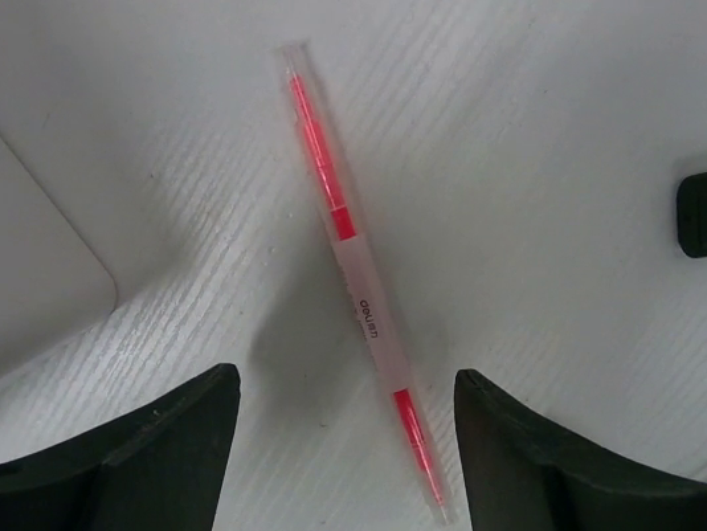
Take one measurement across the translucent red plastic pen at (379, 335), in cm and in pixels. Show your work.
Physical size ≈ 14.7 cm
Edge pixels: (286, 47), (434, 506)
Size in the image = √((434 - 286)² + (506 - 47)²) = 482 px
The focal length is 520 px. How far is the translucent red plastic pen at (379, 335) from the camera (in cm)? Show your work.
Distance = focal length · physical size / size in the image = 520 · 14.7 / 482 = 15.9 cm
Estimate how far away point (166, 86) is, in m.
0.137
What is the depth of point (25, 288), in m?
0.113
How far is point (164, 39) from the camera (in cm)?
13.4
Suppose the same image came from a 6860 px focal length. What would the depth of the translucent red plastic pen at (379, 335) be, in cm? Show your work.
Distance = focal length · physical size / size in the image = 6860 · 14.7 / 482 = 209.2 cm
